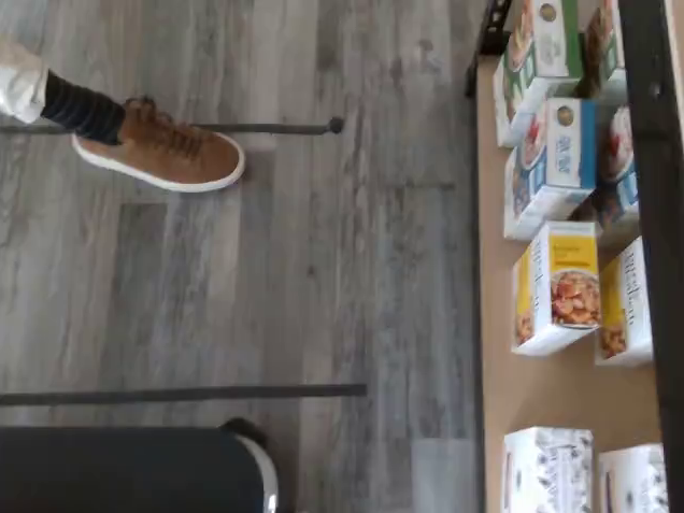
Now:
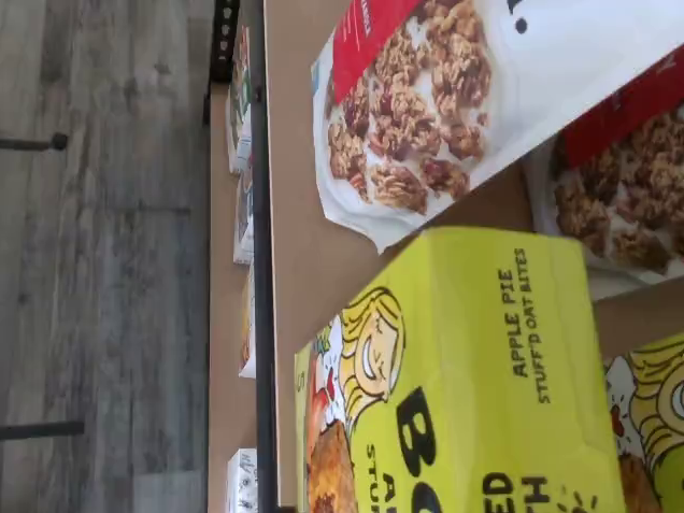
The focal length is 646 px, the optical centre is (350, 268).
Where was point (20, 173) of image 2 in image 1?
[304, 156]
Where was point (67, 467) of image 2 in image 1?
[354, 425]
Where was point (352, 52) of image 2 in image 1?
out of view
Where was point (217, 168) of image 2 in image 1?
[485, 143]
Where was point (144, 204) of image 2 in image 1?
[412, 182]
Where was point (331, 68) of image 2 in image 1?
out of view
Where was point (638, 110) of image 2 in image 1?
out of view
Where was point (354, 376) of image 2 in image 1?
out of view
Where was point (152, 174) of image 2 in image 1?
[418, 152]
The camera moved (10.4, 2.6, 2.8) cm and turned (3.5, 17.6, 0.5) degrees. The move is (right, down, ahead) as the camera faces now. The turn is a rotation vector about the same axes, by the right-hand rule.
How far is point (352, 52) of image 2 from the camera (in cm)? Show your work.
In image 1: out of view, so can't triangulate
Depth by eye ≈ 29.9 cm
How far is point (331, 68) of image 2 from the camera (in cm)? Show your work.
In image 1: out of view, so can't triangulate
Depth by eye ≈ 32.0 cm
